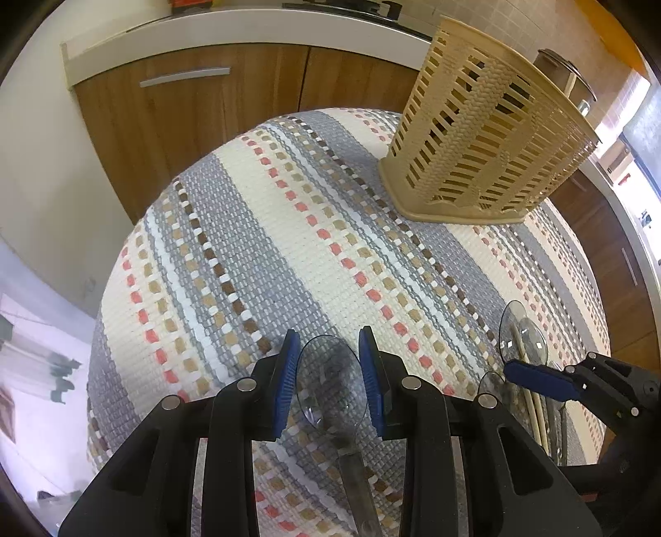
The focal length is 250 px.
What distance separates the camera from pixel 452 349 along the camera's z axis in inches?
5.72

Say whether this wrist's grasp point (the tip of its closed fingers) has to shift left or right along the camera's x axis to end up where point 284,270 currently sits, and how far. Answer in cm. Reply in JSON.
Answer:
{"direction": "left", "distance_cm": 2.7}

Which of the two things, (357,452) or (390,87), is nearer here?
(357,452)

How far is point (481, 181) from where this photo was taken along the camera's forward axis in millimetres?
151

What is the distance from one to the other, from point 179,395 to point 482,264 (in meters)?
0.229

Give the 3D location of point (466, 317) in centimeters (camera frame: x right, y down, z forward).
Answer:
(9.5, 3.0, 15.8)

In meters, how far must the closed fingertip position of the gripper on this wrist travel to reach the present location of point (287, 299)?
0.033

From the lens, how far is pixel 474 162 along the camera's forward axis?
0.441 ft

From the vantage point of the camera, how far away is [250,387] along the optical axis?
0.252 feet

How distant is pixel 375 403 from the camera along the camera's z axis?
0.076 metres

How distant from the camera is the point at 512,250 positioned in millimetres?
200

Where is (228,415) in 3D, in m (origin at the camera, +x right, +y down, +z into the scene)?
(-0.030, 0.042, 0.063)

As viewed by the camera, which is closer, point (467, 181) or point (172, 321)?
point (172, 321)

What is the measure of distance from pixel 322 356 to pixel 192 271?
9.0 centimetres

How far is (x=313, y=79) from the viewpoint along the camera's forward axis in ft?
0.930

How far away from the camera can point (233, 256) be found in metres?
0.144

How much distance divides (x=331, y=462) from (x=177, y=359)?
3.82 inches

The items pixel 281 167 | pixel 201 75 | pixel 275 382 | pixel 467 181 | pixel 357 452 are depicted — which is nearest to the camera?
pixel 275 382

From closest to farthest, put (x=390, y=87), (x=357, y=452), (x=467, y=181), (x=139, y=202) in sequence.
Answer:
(x=357, y=452)
(x=467, y=181)
(x=390, y=87)
(x=139, y=202)

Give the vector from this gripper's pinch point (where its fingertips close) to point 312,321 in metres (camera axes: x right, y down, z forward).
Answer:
(-0.009, -0.008, 0.007)

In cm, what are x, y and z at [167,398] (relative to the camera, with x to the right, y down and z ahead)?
(-5.5, 4.2, 6.5)

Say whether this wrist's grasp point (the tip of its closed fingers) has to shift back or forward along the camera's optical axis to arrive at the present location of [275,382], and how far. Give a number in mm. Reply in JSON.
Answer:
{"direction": "back", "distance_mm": 49}

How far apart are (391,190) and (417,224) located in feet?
0.111

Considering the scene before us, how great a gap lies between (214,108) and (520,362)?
461 millimetres

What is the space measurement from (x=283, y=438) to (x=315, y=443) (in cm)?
1.7

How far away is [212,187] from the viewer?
0.162m
